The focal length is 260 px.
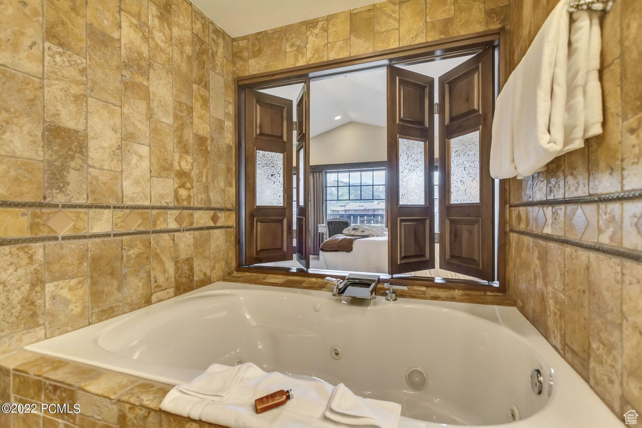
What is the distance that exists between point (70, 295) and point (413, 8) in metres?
2.58

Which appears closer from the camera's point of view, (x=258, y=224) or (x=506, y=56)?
(x=506, y=56)

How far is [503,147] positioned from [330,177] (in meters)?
5.48

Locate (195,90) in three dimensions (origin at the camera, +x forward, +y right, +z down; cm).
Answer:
(189, -90, -88)

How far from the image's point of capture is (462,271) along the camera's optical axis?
1.92 metres

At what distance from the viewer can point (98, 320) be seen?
1268 millimetres

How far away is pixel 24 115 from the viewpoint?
1027mm

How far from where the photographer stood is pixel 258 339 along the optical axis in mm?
1660

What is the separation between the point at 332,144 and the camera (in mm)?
6406

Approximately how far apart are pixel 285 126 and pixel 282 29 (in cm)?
75

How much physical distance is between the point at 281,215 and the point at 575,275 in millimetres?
2009

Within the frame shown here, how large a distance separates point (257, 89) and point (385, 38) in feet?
3.84

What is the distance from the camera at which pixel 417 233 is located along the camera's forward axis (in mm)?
2125

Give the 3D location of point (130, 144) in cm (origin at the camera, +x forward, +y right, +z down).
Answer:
(142, -103, -38)

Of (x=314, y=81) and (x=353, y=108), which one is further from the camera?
(x=353, y=108)

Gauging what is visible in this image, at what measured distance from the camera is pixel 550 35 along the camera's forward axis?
79cm

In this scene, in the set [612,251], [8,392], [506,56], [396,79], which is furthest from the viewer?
[396,79]

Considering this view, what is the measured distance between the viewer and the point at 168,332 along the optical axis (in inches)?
53.9

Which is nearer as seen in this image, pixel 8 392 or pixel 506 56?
pixel 8 392

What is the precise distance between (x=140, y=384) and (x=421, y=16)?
8.09ft

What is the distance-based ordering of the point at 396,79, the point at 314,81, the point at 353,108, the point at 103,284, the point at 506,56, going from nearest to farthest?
1. the point at 103,284
2. the point at 506,56
3. the point at 396,79
4. the point at 314,81
5. the point at 353,108

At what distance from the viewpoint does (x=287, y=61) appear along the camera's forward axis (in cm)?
215

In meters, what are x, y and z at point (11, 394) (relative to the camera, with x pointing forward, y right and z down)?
(0.89, -1.05, 0.61)
